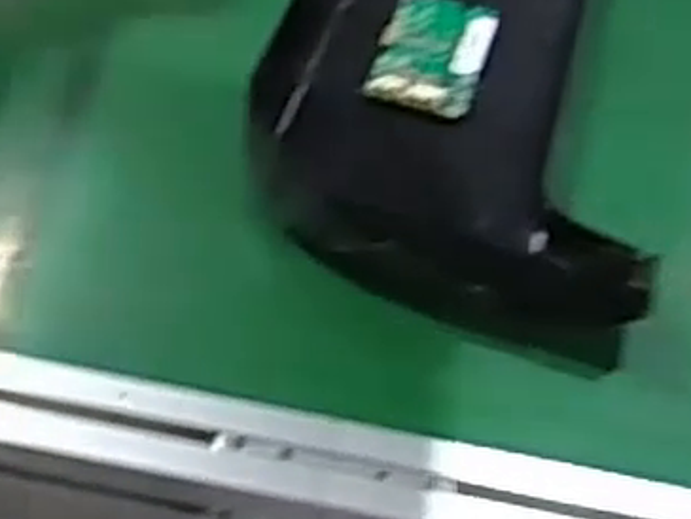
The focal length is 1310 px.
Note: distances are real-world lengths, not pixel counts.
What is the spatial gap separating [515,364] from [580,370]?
0.026 metres

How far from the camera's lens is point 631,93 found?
0.983m

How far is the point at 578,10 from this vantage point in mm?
734

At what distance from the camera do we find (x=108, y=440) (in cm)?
50.2

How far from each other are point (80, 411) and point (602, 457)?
20.4 cm

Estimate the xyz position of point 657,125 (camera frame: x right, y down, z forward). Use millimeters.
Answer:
(217, -96, 967)

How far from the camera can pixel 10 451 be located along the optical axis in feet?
1.614

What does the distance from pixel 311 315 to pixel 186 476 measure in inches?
3.83

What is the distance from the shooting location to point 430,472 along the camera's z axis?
0.515 m

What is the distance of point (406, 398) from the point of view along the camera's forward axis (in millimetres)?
546

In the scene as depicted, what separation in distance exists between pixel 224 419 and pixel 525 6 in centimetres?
32.9

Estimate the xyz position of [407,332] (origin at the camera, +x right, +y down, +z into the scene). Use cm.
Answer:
(2.4, 2.9, 54.8)

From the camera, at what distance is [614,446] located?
0.544 meters

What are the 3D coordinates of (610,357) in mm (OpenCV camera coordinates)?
(105, 38, 562)

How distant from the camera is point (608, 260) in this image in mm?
552

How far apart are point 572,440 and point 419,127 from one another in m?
0.179

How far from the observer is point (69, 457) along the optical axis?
1.627 ft
